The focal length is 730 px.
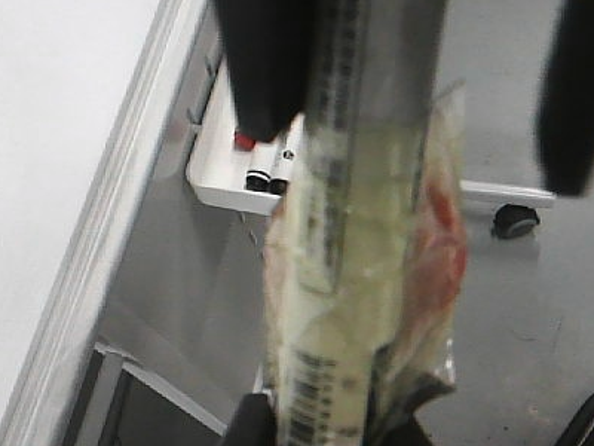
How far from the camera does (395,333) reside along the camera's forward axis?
0.093 metres

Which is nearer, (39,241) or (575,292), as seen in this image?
(39,241)

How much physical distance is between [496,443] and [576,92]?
3.325ft

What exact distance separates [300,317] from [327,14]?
36mm

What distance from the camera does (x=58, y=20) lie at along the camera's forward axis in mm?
281

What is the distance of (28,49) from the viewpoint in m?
0.271

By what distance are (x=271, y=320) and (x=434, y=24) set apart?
44 millimetres

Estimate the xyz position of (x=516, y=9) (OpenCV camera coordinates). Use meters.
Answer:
(0.401, -0.389, 1.341)

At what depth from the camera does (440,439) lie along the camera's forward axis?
39.97 inches

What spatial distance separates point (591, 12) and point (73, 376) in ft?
0.753

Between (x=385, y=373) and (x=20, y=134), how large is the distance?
20.7cm

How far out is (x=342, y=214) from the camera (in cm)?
8.4

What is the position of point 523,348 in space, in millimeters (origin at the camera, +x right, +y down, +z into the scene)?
(332, 184, 1061)

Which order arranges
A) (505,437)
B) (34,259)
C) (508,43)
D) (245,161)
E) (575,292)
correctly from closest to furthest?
(34,259) → (245,161) → (505,437) → (575,292) → (508,43)

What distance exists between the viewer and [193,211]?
1.518ft

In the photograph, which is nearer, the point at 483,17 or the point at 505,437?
the point at 505,437

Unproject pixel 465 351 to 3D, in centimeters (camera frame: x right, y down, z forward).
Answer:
(24.9, 19.0, 107.0)

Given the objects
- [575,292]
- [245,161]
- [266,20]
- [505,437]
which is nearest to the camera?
[266,20]

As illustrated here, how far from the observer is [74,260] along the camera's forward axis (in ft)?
0.881

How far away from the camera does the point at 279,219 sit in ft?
0.307

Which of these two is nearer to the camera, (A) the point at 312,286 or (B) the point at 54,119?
(A) the point at 312,286

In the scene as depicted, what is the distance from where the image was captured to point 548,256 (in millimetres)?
1121

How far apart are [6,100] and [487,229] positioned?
0.984 metres
